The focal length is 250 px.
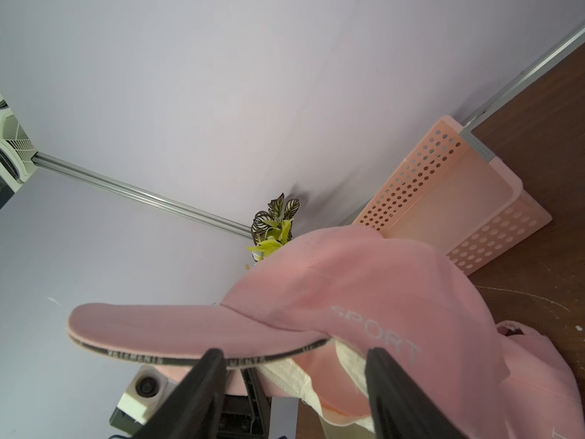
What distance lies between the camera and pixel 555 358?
25.6cm

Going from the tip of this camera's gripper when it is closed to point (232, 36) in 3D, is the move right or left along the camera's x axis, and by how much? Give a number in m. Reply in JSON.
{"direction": "left", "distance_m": 0.099}

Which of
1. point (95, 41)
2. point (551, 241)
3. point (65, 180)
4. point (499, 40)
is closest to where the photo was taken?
point (551, 241)

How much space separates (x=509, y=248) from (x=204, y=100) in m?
0.574

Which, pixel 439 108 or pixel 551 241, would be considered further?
pixel 439 108

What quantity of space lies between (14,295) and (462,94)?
3.456 ft

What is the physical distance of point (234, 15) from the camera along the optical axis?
387 millimetres

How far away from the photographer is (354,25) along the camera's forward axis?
1.252 ft

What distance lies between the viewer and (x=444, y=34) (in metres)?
0.378

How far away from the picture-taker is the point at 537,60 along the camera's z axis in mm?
387

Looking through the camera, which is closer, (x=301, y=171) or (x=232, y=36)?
(x=232, y=36)

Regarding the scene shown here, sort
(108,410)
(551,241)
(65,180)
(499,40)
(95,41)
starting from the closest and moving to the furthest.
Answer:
1. (551,241)
2. (499,40)
3. (95,41)
4. (108,410)
5. (65,180)

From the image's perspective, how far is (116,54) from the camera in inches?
17.96

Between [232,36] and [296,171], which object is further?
[296,171]

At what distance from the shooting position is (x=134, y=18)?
40.6cm

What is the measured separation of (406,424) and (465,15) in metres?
0.485

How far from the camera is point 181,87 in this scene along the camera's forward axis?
0.493 metres

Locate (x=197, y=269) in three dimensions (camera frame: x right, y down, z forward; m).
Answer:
(-0.299, 0.147, 0.761)

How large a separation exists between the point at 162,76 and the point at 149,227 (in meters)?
0.436

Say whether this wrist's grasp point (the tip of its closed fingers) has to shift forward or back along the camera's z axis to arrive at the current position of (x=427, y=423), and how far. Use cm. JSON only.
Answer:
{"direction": "back", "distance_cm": 4.0}

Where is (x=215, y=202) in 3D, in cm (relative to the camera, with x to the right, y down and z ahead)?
(-24.6, -5.2, 78.3)

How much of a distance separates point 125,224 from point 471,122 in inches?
35.12

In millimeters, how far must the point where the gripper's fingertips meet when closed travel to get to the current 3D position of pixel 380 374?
37

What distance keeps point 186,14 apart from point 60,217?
631 millimetres

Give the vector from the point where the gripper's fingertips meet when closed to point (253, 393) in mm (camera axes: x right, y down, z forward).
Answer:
(-32, 91, 119)

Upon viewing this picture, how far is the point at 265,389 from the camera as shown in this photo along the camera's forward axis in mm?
225

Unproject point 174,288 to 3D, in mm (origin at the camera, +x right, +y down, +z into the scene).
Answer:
(-352, 193, 718)
